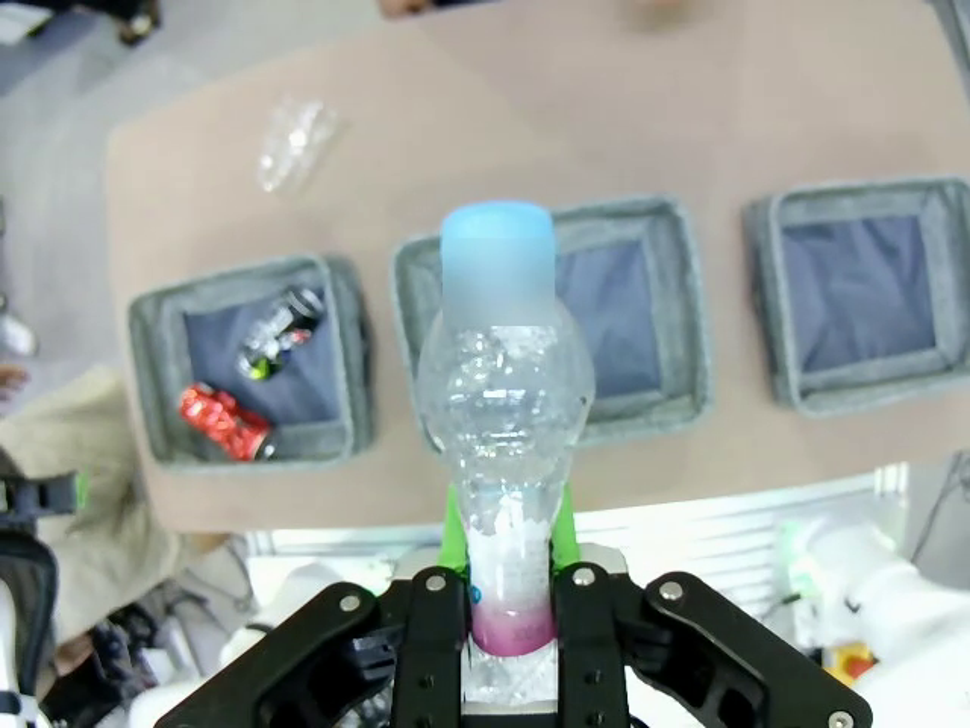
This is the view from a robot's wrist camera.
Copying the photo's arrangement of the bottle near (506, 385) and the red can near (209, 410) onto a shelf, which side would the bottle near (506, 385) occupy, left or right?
Right.

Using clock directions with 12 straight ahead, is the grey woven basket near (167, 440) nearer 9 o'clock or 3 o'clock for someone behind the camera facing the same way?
9 o'clock.

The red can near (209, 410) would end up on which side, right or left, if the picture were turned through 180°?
Right.

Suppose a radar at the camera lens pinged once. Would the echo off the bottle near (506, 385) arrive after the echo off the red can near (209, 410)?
No.

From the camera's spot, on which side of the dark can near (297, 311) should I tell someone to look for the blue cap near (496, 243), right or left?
Right.

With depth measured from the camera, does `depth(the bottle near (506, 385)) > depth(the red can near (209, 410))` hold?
No.

